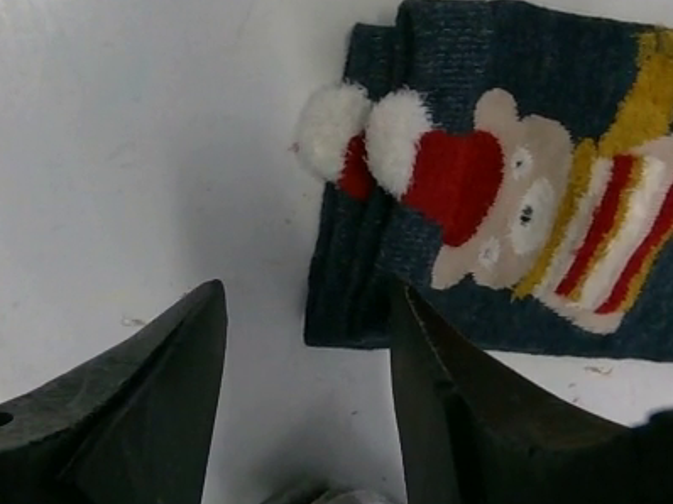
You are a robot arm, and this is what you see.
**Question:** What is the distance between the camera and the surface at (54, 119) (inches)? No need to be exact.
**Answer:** ~5 in

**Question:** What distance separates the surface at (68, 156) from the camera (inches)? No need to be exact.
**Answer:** ~6 in

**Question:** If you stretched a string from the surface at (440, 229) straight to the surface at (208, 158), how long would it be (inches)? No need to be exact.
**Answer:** ~2 in

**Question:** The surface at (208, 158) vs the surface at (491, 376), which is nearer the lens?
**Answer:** the surface at (491, 376)

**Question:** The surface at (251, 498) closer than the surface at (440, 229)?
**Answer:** no

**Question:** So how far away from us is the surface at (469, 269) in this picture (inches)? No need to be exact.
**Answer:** ~6 in

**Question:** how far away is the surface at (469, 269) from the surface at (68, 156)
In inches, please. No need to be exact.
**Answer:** ~4 in

